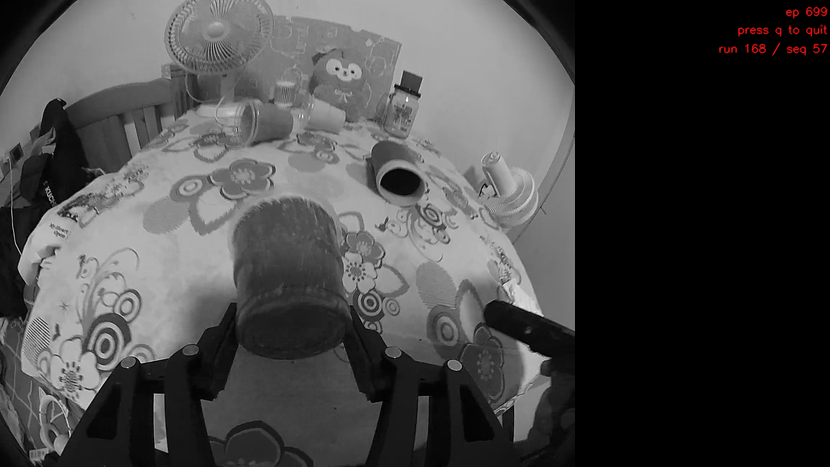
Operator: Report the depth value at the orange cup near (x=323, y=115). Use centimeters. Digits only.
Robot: 35.7
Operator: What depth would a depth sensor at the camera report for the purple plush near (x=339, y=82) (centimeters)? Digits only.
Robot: 41.3
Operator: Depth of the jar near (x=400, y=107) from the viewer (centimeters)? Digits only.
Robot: 41.0
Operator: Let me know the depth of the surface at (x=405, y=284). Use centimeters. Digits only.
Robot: 18.3
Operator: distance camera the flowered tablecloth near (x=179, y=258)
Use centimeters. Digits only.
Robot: 17.6
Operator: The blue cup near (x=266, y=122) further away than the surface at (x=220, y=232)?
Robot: Yes.
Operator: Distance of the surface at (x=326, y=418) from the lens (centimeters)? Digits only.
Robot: 11.0
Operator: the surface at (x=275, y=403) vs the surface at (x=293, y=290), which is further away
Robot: surface at (x=275, y=403)
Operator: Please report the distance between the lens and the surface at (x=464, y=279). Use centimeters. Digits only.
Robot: 19.4
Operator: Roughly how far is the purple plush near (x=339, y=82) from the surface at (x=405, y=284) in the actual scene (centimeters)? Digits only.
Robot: 49.4
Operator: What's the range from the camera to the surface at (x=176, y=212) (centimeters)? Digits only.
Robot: 21.2
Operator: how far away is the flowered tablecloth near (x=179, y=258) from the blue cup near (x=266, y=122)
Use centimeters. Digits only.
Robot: 23.9
